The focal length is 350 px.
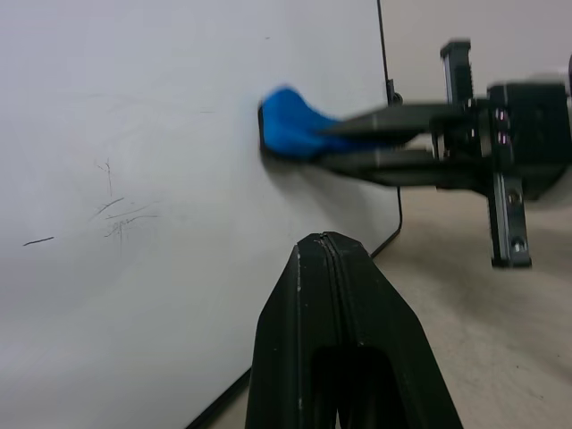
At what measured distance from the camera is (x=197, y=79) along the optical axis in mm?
122

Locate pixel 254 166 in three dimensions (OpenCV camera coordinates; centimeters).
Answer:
(-1.3, -2.1, 14.7)

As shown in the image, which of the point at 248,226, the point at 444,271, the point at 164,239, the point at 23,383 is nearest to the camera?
the point at 23,383

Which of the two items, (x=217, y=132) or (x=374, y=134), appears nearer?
(x=217, y=132)

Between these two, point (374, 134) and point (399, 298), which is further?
point (374, 134)

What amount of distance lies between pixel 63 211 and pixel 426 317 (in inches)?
7.27

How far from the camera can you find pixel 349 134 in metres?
0.163

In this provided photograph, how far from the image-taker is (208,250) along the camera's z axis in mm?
128

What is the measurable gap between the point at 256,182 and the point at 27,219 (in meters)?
0.083

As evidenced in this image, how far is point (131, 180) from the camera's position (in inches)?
4.14

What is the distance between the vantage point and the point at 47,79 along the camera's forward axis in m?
0.087

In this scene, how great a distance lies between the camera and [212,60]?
0.418 feet

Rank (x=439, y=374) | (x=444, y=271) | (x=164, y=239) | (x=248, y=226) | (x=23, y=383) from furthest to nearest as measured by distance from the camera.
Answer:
(x=444, y=271), (x=248, y=226), (x=164, y=239), (x=23, y=383), (x=439, y=374)

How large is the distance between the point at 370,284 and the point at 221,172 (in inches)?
3.17

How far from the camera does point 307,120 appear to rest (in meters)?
0.162

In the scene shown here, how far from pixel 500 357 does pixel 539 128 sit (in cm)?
11.2

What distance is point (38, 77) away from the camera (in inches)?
3.37

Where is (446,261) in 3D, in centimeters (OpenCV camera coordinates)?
(11.5, 3.3, 25.2)

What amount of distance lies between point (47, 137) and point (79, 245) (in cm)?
2.9

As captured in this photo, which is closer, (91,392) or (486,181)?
(91,392)

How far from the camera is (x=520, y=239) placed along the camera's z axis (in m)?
0.154

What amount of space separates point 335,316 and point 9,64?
92 millimetres

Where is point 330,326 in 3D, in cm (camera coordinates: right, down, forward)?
(0.8, 1.9, 6.1)
